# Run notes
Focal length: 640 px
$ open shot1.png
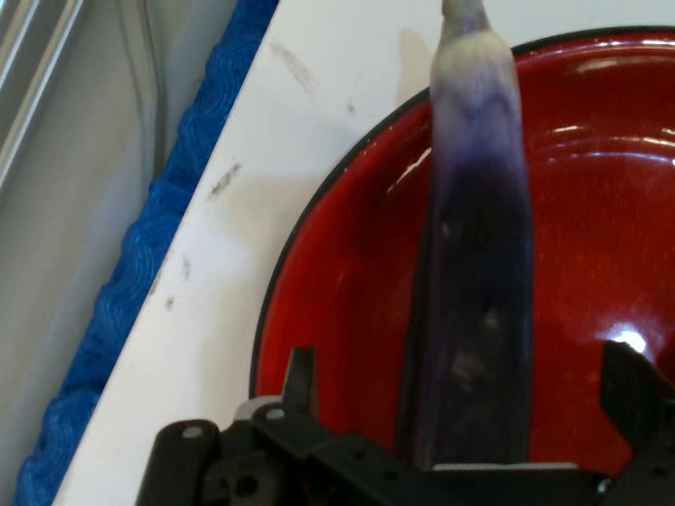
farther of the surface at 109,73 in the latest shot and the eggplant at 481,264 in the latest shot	surface at 109,73 in the latest shot
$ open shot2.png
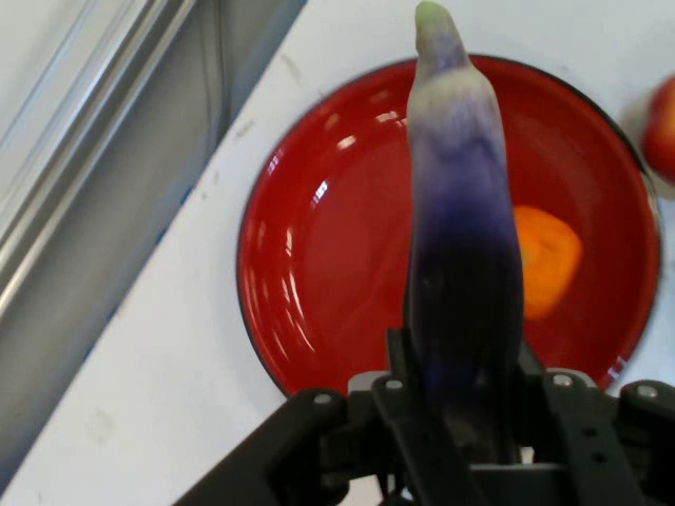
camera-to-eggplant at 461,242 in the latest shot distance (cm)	14.3
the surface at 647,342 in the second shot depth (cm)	36.3
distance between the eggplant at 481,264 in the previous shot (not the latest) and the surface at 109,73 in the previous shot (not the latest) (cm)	40.0
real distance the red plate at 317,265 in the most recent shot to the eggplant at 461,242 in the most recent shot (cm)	27.9
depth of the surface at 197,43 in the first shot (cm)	60.0
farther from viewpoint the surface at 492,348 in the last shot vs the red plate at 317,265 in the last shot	red plate at 317,265 in the last shot
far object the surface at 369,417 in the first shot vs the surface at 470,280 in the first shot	surface at 369,417 in the first shot
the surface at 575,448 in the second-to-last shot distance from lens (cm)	23.1
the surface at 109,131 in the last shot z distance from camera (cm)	53.3
